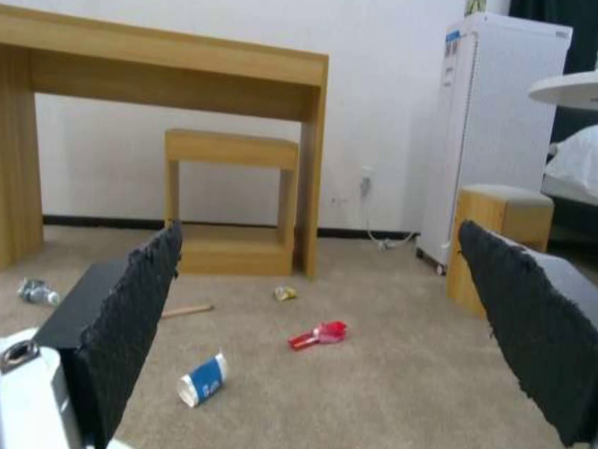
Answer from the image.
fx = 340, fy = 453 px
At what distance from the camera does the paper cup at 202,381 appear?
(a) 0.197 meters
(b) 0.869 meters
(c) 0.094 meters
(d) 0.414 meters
b
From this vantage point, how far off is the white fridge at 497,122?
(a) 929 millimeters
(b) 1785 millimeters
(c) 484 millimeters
b
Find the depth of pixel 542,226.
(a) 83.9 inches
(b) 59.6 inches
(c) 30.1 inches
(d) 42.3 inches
b
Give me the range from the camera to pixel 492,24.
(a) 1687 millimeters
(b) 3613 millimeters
a
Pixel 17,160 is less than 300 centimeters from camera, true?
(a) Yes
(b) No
a
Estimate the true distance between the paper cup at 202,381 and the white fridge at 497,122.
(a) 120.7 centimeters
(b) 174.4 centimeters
b
